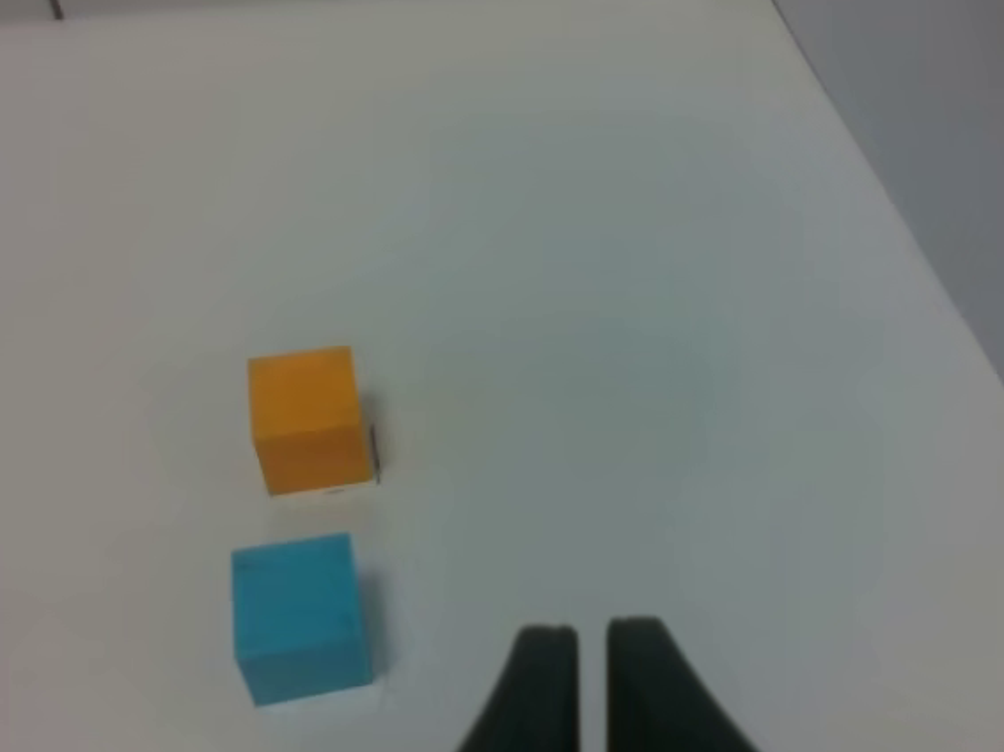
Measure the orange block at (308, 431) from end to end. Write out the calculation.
Physical span ≈ 5.5 cm
Endpoints: (295, 353), (319, 489)
Span in pixels = √((319 - 295)² + (489 - 353)²) = 138 px
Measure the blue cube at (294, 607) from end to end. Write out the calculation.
Physical span ≈ 5.3 cm
Endpoints: (283, 544), (309, 694)
Span in pixels = √((309 - 283)² + (694 - 544)²) = 152 px
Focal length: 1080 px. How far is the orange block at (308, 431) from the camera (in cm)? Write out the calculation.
Distance from the camera = focal length · physical span / span in pixels = 1080 · 5.5 / 138 = 43.0 cm
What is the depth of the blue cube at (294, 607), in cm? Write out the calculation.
Distance from the camera = focal length · physical span / span in pixels = 1080 · 5.3 / 152 = 37.7 cm
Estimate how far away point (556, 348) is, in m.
0.496
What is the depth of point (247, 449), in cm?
45.2
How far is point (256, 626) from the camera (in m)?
0.358
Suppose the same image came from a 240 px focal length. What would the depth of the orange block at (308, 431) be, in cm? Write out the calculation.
Distance from the camera = focal length · physical span / span in pixels = 240 · 5.5 / 138 = 9.6 cm
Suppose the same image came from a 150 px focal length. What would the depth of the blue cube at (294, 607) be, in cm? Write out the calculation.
Distance from the camera = focal length · physical span / span in pixels = 150 · 5.3 / 152 = 5.2 cm
